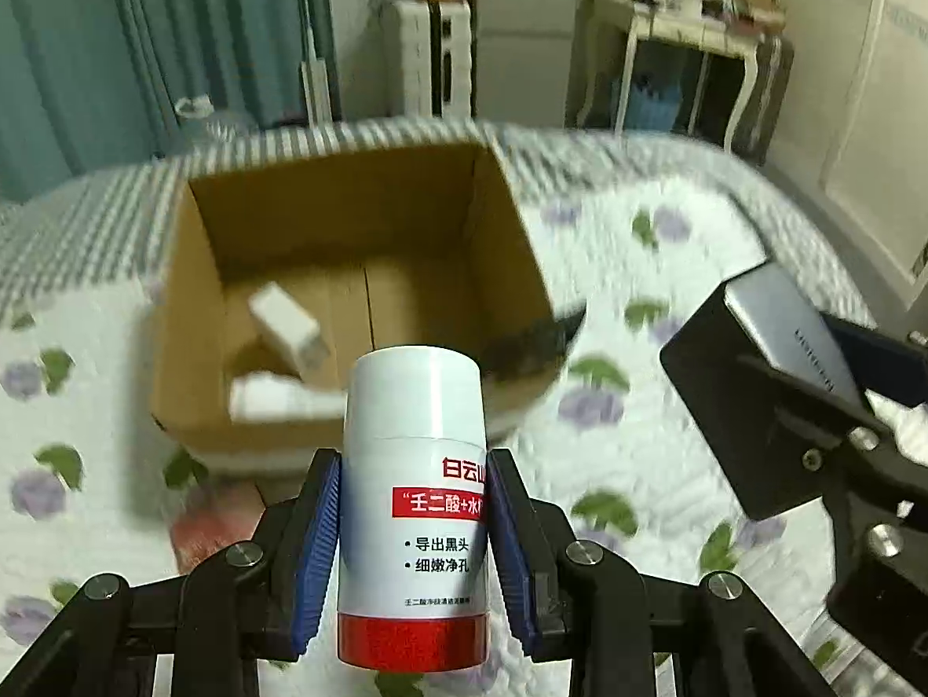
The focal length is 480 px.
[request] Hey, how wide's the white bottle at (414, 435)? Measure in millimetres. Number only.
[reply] 29
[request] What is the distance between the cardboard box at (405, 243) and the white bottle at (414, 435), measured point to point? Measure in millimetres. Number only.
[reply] 324
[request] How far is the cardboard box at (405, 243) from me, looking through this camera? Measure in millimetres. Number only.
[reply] 402
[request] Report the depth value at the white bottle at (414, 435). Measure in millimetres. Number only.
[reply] 94
